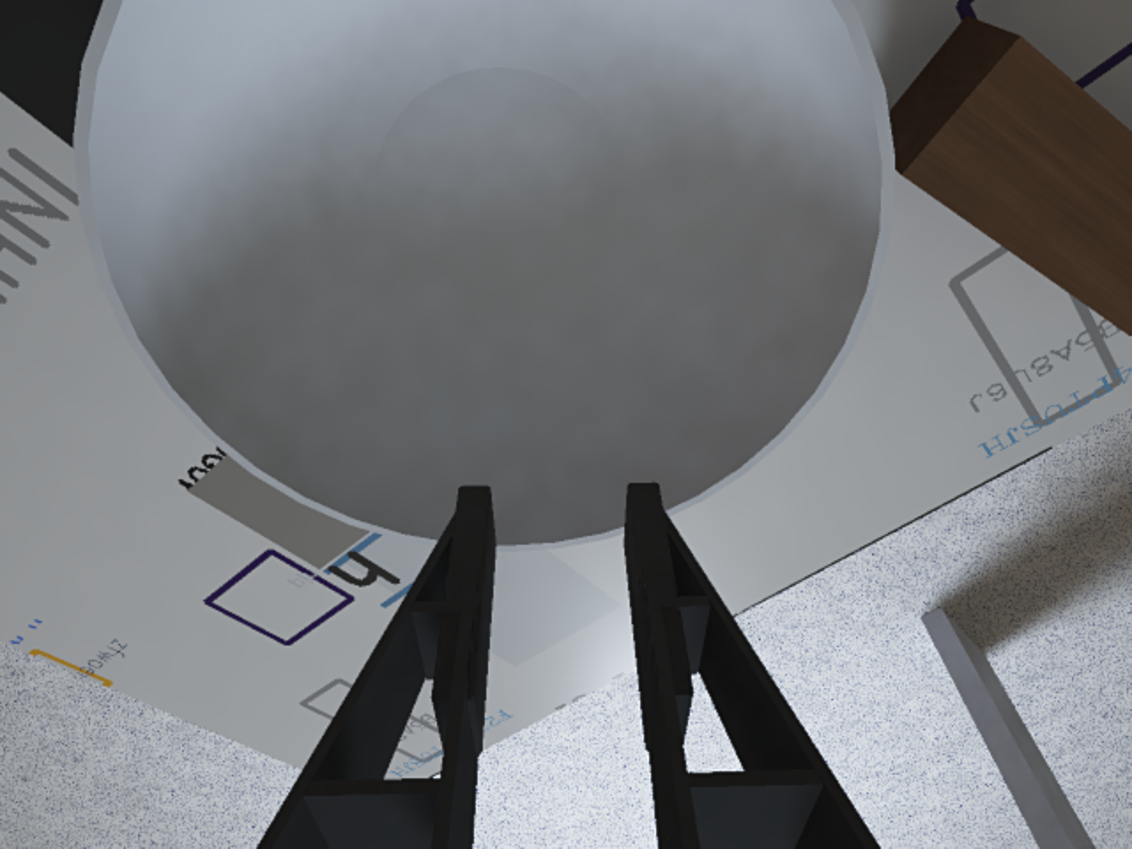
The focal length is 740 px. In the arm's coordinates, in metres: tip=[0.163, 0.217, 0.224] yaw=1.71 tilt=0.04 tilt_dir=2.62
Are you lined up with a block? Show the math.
Block: at (1024, 161)
Going straight down, the gripper lands at: (542, 193)
Offset right in the picture ≈ 0.131 m
Offset up in the picture ≈ 0.014 m
Picture right, in the arm's axes = (cos(yaw), sin(yaw)) = (cos(1.71), sin(1.71)) = (-0.139, 0.990)
Picture up, in the arm's axes = (-sin(yaw), cos(yaw)) = (-0.990, -0.139)
Move = offset right × picture right + offset up × picture up = 0.131 × (-0.139, 0.990) + 0.014 × (-0.990, -0.139) = (-0.032, 0.128) m
New position = tip + move = (0.163, 0.217) + (-0.032, 0.128) = (0.131, 0.345) m
Distance to move = √((-0.032)² + 0.128²) = 0.132 m
Lined up (within 0.02 m)? 0.132 ≥ 0.02, so no
